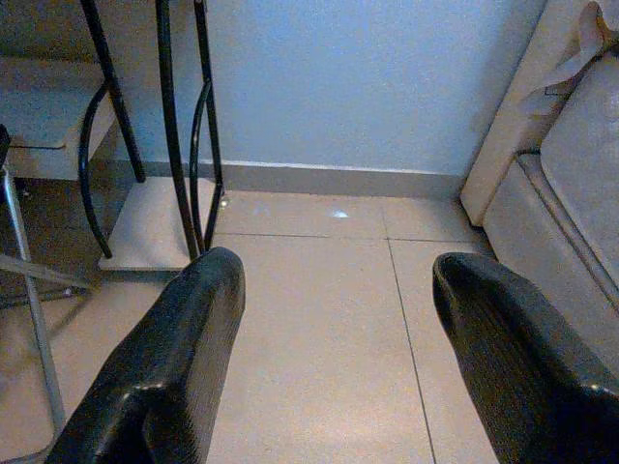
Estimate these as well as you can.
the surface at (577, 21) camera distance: 69.1 cm.
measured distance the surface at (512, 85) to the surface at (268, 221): 67.6 cm.
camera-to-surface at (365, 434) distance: 71.7 cm.
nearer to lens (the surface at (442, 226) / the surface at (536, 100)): The surface at (536, 100).
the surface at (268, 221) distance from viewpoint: 106.0 cm.
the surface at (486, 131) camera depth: 103.3 cm.
